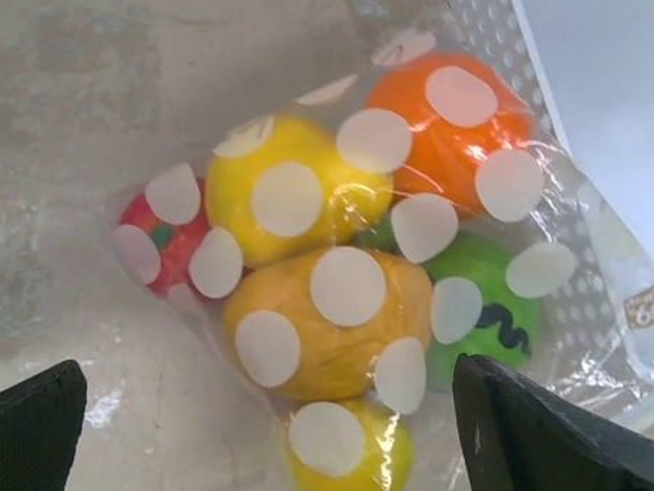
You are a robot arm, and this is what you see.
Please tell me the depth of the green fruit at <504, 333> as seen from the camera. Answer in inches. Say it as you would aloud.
Eleven inches.
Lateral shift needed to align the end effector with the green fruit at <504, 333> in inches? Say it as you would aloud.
Right by four inches.
